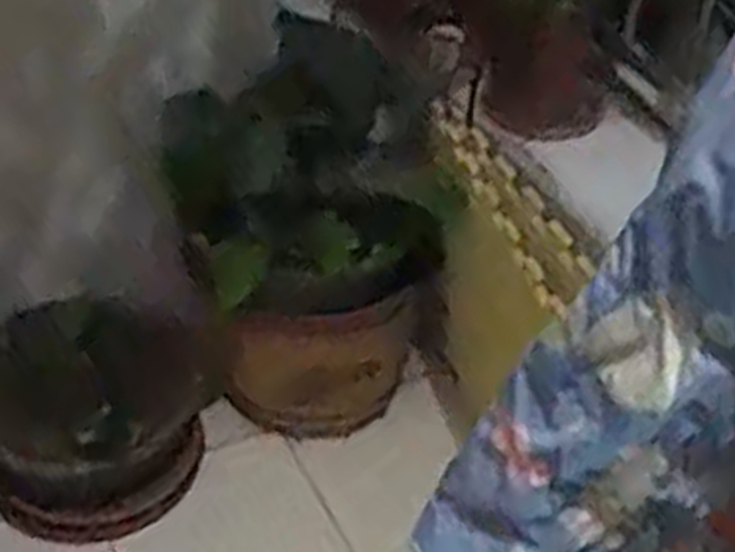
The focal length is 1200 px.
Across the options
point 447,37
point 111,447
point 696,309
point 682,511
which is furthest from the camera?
point 111,447

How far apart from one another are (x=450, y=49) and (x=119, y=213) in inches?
19.94

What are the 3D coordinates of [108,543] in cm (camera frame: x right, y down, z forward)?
(-34.5, 35.5, 160.1)

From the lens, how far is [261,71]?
1492 millimetres

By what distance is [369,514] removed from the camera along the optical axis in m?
1.646

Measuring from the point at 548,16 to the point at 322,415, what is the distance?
0.634 metres

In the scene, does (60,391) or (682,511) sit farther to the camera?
(60,391)

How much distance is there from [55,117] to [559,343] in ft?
3.927

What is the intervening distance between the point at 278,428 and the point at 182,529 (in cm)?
19.5

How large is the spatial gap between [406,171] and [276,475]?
479 millimetres

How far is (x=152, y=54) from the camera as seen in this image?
4.909ft

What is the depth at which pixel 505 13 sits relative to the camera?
4.887ft

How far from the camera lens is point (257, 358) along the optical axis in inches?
63.52

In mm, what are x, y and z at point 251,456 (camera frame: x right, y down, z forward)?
(-164, 253, 1699)

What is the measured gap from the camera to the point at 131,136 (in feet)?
5.179

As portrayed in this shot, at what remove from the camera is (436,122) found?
1.417m

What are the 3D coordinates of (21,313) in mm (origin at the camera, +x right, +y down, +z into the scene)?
(-483, 52, 1661)

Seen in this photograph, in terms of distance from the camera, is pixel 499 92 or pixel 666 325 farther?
pixel 499 92

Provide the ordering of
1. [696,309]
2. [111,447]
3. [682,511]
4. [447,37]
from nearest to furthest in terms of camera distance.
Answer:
[696,309] → [682,511] → [447,37] → [111,447]

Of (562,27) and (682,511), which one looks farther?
(562,27)

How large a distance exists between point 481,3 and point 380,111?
0.609ft

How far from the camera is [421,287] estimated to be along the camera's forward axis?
1589mm

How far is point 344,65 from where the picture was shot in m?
1.465
